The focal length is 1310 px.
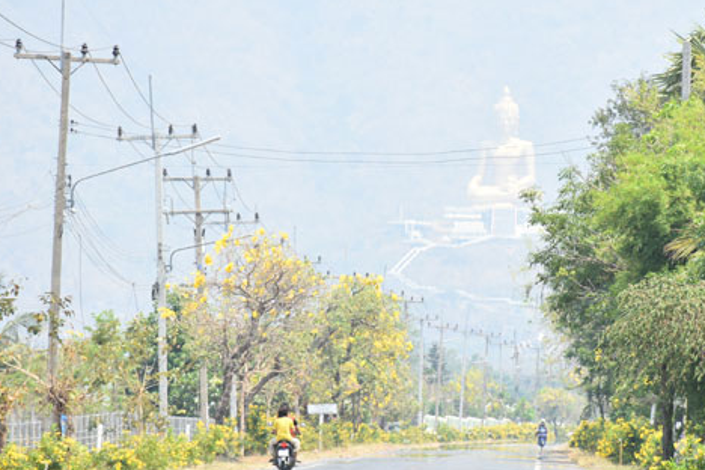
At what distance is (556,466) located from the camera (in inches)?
2048

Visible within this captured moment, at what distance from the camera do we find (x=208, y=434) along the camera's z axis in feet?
144

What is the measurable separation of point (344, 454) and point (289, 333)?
11762mm

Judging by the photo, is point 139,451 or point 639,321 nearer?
point 639,321

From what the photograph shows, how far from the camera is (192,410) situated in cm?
6713

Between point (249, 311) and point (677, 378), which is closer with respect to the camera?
point (677, 378)

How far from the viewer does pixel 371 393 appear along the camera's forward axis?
78897mm

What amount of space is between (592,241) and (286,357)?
19.7 m

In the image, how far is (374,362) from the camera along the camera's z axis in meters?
73.5

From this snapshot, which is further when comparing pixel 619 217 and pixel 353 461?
pixel 353 461

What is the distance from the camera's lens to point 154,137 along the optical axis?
43637 millimetres

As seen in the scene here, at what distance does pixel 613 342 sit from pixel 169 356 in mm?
35112

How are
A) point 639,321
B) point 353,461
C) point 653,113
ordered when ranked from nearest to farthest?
1. point 639,321
2. point 653,113
3. point 353,461

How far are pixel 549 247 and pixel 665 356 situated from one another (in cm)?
1128

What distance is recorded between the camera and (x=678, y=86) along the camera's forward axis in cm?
4337

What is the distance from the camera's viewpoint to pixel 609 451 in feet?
175

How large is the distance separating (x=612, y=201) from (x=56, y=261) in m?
14.0

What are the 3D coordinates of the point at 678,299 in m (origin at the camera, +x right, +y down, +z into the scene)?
(6.56, 1.29, 26.14)

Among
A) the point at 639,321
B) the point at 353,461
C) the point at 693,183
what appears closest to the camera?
the point at 639,321

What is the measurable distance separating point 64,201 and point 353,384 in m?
41.6

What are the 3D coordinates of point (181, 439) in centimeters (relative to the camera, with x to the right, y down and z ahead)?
(-521, 624, 4040)

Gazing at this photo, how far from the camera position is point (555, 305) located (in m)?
38.3

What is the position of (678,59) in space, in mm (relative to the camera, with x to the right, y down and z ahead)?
(10814, -5827, 43136)
